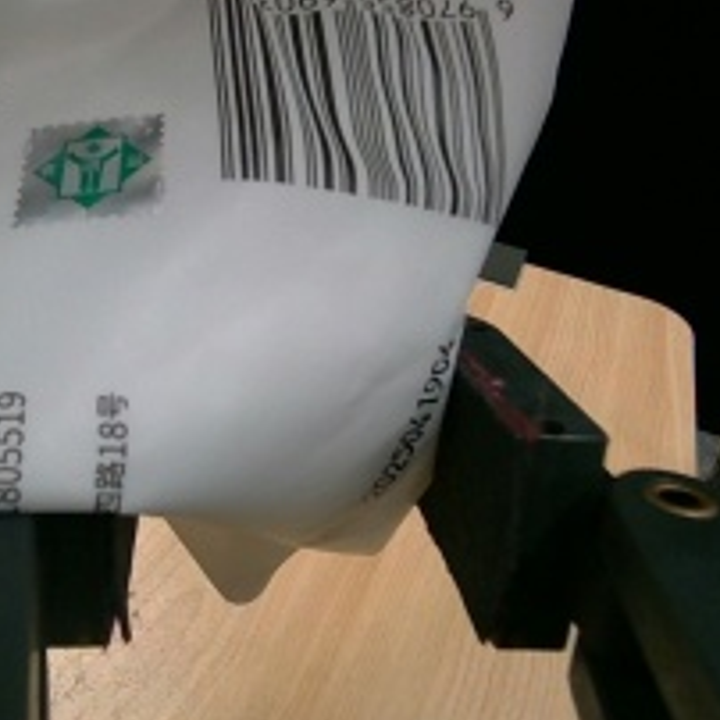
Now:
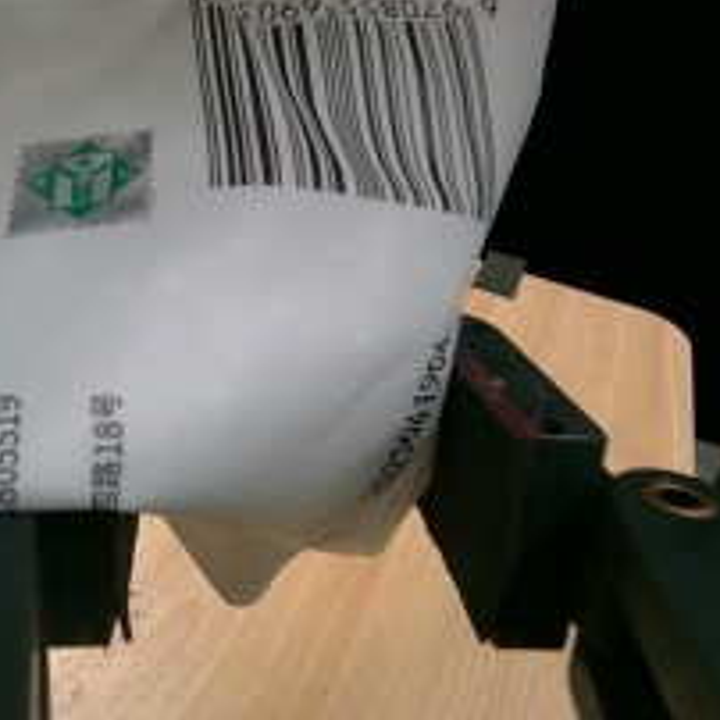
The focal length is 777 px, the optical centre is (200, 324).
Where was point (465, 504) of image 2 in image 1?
on the gripper
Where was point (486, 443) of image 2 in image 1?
on the gripper
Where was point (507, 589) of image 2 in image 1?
on the gripper
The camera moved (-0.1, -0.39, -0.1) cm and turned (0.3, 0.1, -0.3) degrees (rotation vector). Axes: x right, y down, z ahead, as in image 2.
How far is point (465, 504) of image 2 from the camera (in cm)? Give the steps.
Match in image 1: it moves with the camera, so can't triangulate
Depth ≈ 8.3 cm
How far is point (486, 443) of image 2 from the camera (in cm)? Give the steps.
Match in image 1: it moves with the camera, so can't triangulate
Depth ≈ 7.8 cm
